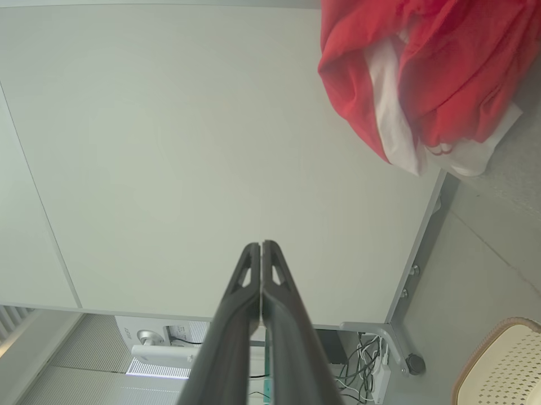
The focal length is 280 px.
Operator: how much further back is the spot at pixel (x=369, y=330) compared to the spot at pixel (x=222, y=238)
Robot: approximately 16 centimeters
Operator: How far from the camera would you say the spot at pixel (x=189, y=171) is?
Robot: approximately 75 centimeters
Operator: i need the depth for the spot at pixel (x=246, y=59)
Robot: approximately 64 centimeters
